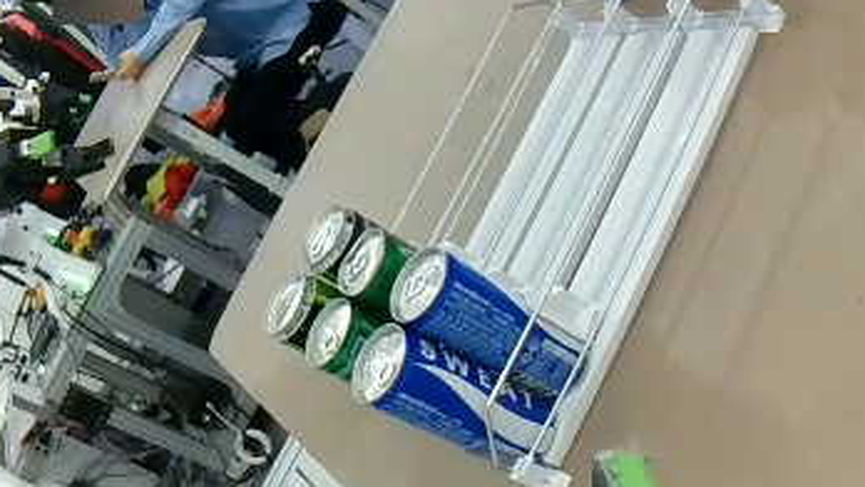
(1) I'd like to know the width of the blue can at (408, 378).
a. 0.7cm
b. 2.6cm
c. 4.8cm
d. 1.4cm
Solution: c. 4.8cm
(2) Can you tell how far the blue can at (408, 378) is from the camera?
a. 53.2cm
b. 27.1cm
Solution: a. 53.2cm
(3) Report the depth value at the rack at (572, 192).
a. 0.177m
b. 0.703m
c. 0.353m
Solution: b. 0.703m
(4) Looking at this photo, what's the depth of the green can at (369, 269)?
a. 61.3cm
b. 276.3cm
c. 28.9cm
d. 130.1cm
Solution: a. 61.3cm
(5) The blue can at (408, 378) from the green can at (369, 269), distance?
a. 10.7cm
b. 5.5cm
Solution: a. 10.7cm
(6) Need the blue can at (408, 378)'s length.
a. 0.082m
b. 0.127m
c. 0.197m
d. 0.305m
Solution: b. 0.127m
